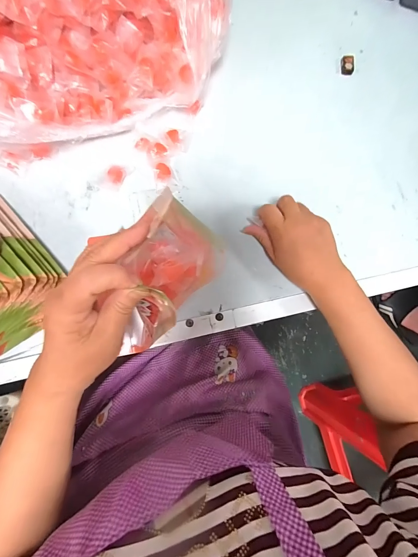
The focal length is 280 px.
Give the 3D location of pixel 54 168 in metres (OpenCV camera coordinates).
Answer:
(-0.205, -0.147, 0.374)

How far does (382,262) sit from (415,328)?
0.83 meters

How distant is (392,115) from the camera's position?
41.8 cm

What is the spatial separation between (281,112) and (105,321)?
38.1 cm

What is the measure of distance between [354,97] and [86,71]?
380 mm

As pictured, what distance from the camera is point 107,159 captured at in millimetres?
381

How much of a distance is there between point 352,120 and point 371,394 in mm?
376

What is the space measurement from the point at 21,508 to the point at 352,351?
1.163 feet

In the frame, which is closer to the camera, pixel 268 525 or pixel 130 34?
pixel 268 525

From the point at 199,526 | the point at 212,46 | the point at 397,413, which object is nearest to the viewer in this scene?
the point at 199,526

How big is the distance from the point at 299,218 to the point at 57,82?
33.9cm

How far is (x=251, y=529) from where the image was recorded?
0.20 metres

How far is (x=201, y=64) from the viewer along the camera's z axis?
340 mm

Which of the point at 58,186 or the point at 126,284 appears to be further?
the point at 58,186

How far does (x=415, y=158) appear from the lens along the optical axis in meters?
0.41

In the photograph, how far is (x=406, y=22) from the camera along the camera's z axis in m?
0.46

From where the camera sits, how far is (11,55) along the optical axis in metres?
0.31

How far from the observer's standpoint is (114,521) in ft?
0.68

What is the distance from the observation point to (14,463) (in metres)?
0.23

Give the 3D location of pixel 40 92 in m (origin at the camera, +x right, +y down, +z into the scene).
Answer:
(-0.206, -0.228, 0.344)

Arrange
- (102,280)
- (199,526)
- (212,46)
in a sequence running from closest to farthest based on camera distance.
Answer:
(102,280)
(199,526)
(212,46)

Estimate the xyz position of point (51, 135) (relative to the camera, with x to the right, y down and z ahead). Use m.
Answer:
(-0.184, -0.168, 0.330)
